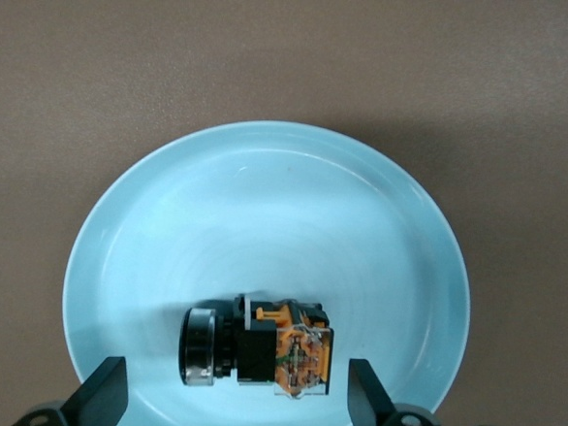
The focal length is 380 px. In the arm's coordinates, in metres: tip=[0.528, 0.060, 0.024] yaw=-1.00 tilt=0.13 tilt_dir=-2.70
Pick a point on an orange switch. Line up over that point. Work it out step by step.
Orange switch: at (282, 348)
Where the gripper would land: (237, 379)
Offset right in the picture: about 0.020 m
Offset up in the picture: about 0.013 m
Picture right, in the arm's axes = (cos(yaw), sin(yaw)) = (cos(-1.00), sin(-1.00)) = (0.540, -0.841)
Picture up, in the arm's axes = (-sin(yaw), cos(yaw)) = (0.841, 0.540)
Move = offset right * picture right + offset up * picture up = 0.020 * (0.540, -0.841) + 0.013 * (0.841, 0.540) = (0.022, -0.010) m
Target = tip + move = (0.528, 0.060) + (0.022, -0.010) = (0.550, 0.050) m
Length of the move = sqrt(0.022^2 + (-0.010)^2) = 0.024 m
Already lined up (within 0.02 m)? 0.024 >= 0.02, so no
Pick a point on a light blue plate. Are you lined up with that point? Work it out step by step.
Light blue plate: at (268, 214)
Where the gripper would land: (237, 379)
Offset right in the picture: about 0.015 m
Offset up in the picture: about 0.068 m
Picture right, in the arm's axes = (cos(yaw), sin(yaw)) = (cos(-1.00), sin(-1.00)) = (0.540, -0.841)
Picture up, in the arm's axes = (-sin(yaw), cos(yaw)) = (0.841, 0.540)
Move = offset right * picture right + offset up * picture up = 0.015 * (0.540, -0.841) + 0.068 * (0.841, 0.540) = (0.065, 0.024) m
Target = tip + move = (0.528, 0.060) + (0.065, 0.024) = (0.593, 0.084) m
Length of the move = sqrt(0.065^2 + 0.024^2) = 0.069 m
Lined up (within 0.02 m)? 0.069 >= 0.02, so no
